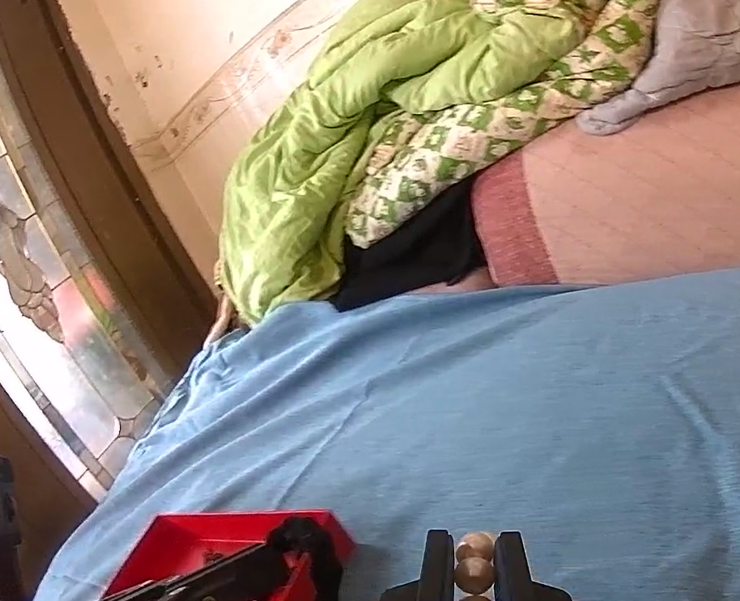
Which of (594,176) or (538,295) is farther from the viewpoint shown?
(538,295)

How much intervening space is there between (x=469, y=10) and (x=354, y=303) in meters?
0.457

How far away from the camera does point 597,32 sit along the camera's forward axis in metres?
0.451

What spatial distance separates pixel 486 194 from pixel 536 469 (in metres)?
0.396

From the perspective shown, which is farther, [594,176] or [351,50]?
[351,50]

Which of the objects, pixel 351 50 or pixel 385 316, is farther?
pixel 351 50

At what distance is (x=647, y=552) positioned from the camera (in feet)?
0.654

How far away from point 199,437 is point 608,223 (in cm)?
55.0

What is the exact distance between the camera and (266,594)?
0.569 feet

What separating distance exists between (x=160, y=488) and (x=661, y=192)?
65.9cm

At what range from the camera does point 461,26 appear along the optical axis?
1.933 feet

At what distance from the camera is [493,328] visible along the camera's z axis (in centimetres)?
51.5

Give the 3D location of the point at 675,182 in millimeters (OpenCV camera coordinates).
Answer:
(306, -141, 440)

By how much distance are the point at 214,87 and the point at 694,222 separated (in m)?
1.062

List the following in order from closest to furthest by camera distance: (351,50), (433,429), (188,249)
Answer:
(433,429) → (351,50) → (188,249)

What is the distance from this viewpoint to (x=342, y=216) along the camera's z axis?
762 mm

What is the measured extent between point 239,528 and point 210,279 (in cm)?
103.8

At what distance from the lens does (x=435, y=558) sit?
0.097 meters

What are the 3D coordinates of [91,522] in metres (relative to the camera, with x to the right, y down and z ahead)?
(-0.400, 0.270, 0.558)

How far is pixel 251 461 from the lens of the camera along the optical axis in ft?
1.632

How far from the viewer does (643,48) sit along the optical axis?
1.440 ft

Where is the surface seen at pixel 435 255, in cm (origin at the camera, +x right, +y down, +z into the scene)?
(9.0, -6.5, 70.2)

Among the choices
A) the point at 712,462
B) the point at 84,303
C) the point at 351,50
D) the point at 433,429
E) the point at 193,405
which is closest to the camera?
the point at 712,462
